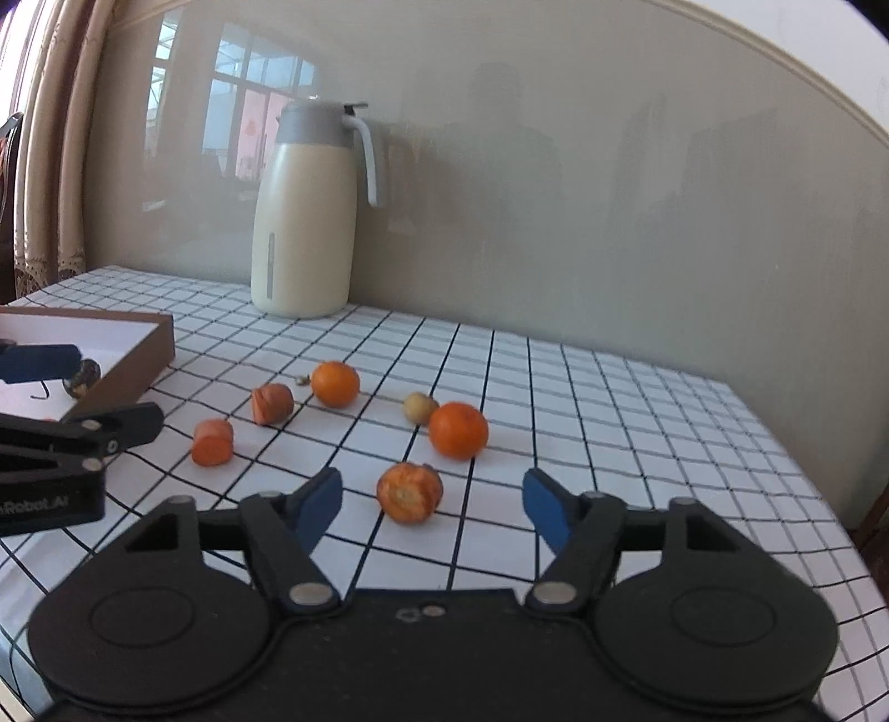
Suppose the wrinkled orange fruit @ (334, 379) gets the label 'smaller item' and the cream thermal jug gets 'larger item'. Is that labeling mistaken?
No.
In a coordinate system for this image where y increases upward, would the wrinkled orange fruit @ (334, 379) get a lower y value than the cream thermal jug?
Yes.
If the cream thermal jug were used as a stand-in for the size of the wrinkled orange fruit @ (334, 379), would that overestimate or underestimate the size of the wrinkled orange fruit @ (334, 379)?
Overestimate.
